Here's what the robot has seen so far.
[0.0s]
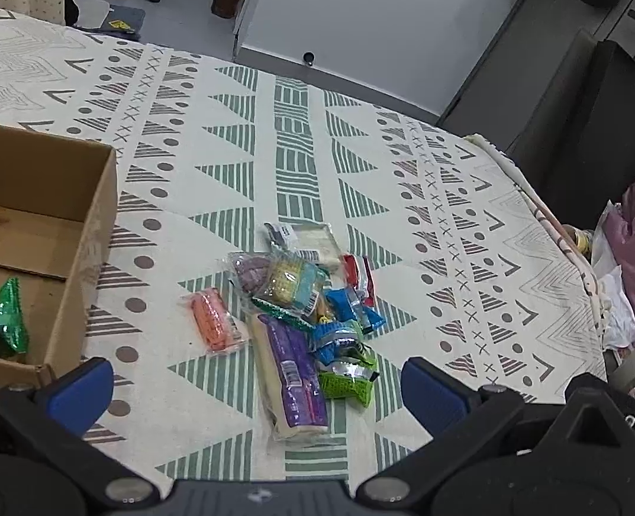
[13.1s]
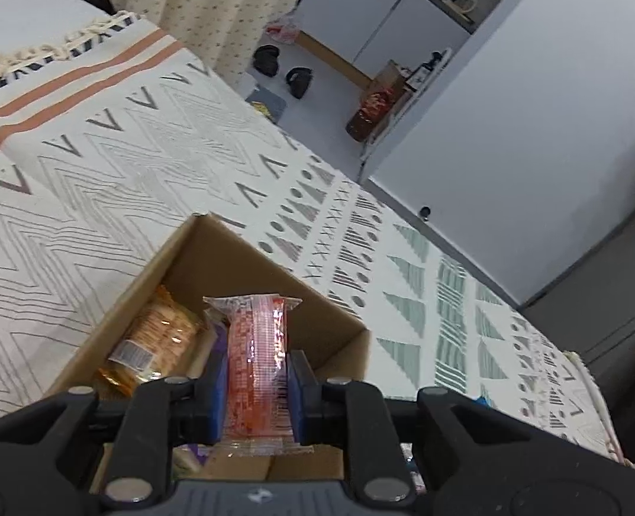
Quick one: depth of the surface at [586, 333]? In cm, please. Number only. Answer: 139.0
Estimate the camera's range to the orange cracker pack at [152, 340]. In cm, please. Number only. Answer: 27.6
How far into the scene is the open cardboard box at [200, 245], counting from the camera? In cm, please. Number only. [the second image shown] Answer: 30.3
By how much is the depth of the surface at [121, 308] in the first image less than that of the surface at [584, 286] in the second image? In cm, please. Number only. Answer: 120.0
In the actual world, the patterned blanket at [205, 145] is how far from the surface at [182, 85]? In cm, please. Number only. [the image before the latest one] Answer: 13.4
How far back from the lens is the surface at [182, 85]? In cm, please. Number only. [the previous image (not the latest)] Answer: 57.3
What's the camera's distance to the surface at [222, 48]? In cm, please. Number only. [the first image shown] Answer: 159.2
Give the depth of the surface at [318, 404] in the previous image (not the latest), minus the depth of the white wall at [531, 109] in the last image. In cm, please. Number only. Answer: -103.7
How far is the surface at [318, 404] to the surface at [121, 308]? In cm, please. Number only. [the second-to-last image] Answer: 17.8
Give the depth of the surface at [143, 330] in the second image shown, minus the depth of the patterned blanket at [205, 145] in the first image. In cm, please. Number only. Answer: -23.8
